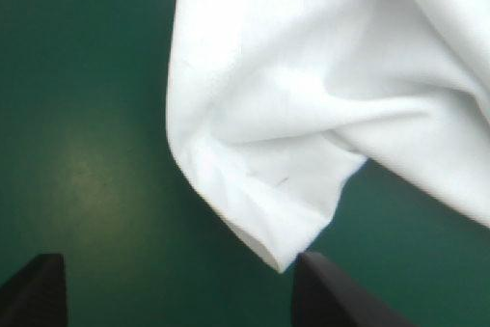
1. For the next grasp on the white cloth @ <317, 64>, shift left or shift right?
Right.
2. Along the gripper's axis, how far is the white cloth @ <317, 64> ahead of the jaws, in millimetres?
72 mm.
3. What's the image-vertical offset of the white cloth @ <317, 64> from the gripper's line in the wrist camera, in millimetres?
44 mm up.
